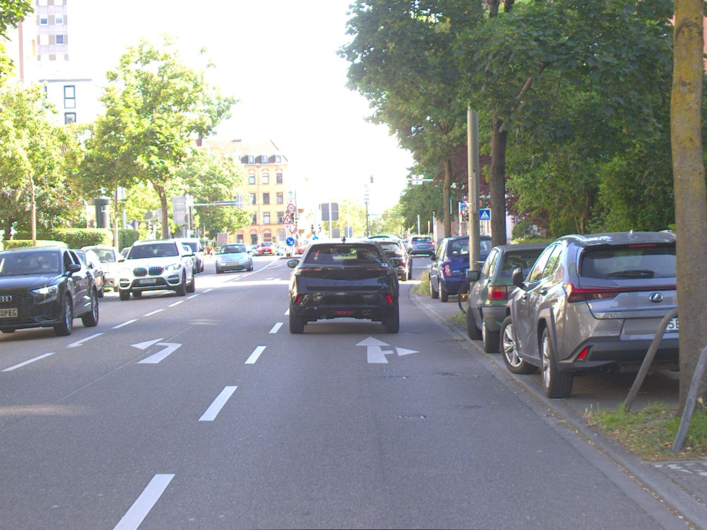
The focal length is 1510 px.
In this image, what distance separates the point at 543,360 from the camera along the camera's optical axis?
50.0 ft

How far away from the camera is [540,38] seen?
21251 millimetres

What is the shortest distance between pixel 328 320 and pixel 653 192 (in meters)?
8.26

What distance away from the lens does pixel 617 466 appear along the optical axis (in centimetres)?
1024

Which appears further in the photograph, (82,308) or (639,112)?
(82,308)

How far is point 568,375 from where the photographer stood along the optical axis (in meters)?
13.8

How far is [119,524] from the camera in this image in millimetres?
8206

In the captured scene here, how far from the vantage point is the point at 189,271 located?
4283cm

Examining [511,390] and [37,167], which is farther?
[37,167]

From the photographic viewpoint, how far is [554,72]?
25380mm

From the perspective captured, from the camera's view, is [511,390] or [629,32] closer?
[511,390]

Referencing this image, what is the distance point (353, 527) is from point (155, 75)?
6173cm

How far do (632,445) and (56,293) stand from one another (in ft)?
53.3

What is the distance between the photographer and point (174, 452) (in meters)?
10.9

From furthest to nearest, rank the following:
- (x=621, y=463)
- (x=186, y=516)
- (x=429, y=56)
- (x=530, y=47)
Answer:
(x=429, y=56) → (x=530, y=47) → (x=621, y=463) → (x=186, y=516)

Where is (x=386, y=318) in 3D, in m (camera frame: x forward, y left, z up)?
(23.77, -0.53, -0.84)

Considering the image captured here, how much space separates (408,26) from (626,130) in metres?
4.06

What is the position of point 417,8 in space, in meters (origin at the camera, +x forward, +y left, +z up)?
(24.30, -1.03, 4.10)

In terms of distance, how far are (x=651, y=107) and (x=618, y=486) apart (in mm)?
12673

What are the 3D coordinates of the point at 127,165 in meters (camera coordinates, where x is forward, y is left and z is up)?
(56.01, 8.38, 3.65)

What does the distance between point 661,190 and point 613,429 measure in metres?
13.7

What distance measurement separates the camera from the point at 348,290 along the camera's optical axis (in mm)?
23408

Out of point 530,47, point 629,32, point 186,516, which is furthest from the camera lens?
point 629,32
